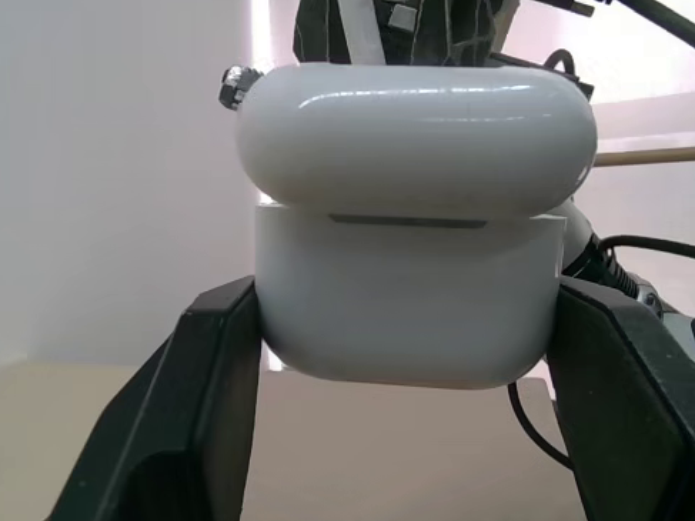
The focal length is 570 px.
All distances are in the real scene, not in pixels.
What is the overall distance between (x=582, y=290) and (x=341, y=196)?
0.131 feet

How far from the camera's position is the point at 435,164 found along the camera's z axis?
0.234ft

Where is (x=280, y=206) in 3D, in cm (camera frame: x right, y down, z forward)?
(-1.0, -0.8, 8.6)

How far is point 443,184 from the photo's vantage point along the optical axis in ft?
0.239

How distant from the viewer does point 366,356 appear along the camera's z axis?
89 mm

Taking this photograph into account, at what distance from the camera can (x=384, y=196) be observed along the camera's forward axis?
0.075 metres

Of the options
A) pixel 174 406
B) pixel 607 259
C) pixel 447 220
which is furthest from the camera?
pixel 607 259

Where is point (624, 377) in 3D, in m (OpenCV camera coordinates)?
(0.034, 0.015, 0.069)

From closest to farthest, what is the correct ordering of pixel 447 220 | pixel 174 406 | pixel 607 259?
pixel 174 406 < pixel 447 220 < pixel 607 259

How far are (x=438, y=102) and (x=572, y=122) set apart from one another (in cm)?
1.7

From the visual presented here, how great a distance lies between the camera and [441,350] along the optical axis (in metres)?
0.088

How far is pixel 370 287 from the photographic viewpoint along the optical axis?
8.7 centimetres

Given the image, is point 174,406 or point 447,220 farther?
point 447,220

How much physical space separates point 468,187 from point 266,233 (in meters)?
0.033

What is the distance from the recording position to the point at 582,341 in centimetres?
8.1

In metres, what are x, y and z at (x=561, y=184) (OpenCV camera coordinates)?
(0.028, -0.010, 0.073)

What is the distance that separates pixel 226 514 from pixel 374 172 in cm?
4.7

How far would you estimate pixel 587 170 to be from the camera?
7.4 centimetres

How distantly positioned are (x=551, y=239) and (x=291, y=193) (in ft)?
0.130

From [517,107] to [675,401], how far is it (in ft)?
0.127

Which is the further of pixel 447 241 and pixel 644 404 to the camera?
pixel 447 241

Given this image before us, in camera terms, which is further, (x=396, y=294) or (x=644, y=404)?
(x=396, y=294)

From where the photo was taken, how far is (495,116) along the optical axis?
7.0cm
